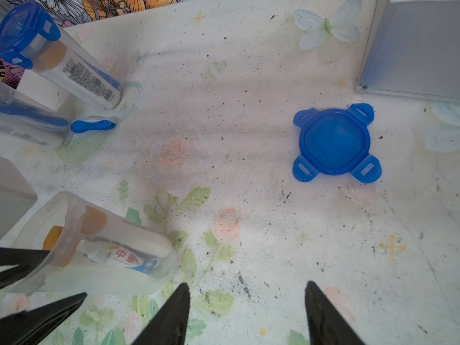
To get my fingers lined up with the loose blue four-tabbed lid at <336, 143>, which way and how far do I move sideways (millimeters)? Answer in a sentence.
Taken left-right from the claw, the loose blue four-tabbed lid at <336, 143> is located 116 millimeters right.
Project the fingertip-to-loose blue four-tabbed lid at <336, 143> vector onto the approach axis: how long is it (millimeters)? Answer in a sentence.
In the pointing direction, the distance still to close between the jaws and the loose blue four-tabbed lid at <336, 143> is 184 millimeters.
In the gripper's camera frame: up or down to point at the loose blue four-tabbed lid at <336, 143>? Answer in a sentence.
Per the wrist feed, pointing the jaws at the loose blue four-tabbed lid at <336, 143> needs a move up.
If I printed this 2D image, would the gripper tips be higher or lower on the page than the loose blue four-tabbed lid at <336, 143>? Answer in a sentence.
The gripper tips are lower in the 2D image.
